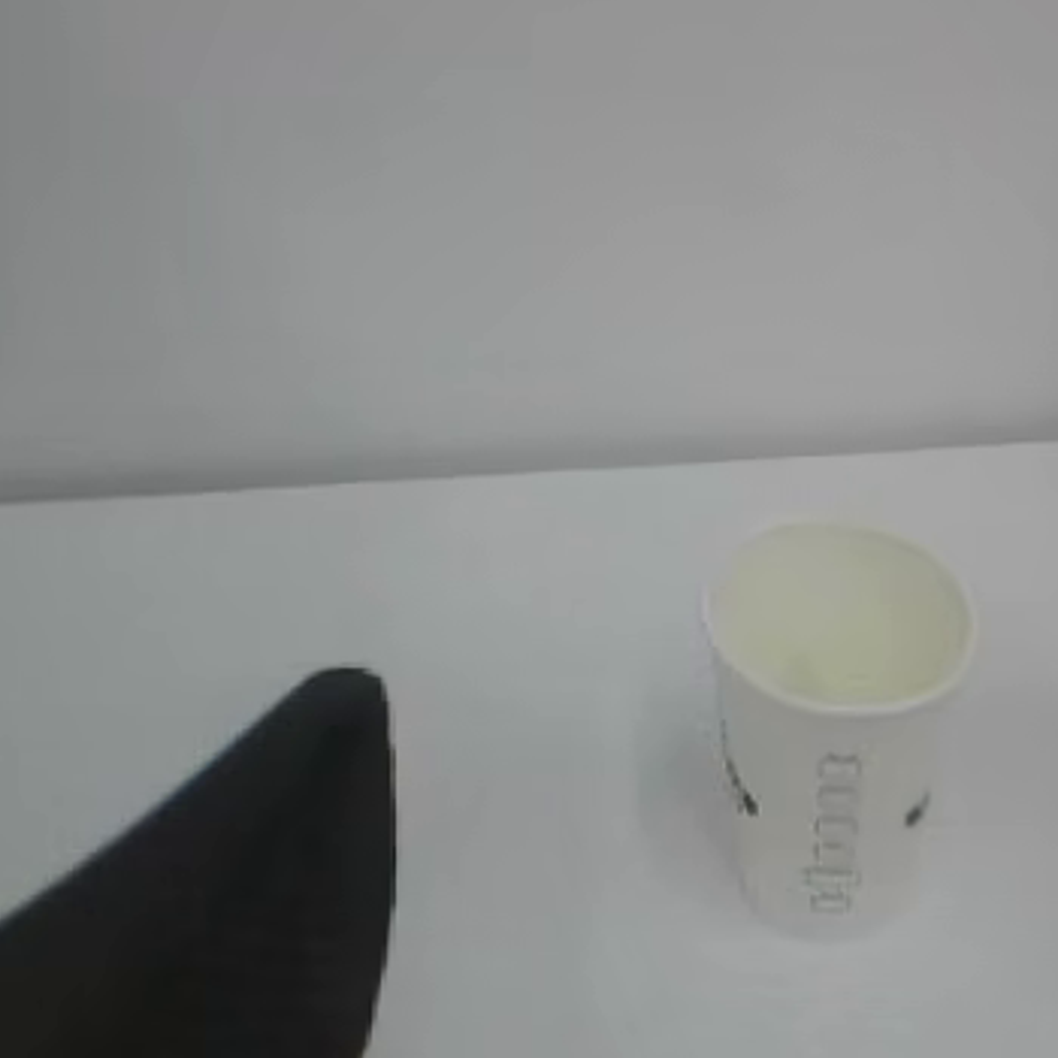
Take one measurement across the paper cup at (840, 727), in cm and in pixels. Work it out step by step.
Real size ~ 13.2 cm
Endpoints: (840, 527), (840, 935)
Size in the image = 935 - 527 = 408 px
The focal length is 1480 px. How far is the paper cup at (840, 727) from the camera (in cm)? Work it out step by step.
Distance from the camera = focal length * real size / size in the image = 1480 * 13.2 / 408 = 47.9 cm
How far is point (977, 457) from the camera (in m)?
0.723
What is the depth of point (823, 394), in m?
0.732
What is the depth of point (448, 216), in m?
0.653
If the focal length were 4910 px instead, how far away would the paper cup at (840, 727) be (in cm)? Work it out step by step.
Distance from the camera = focal length * real size / size in the image = 4910 * 13.2 / 408 = 158.9 cm
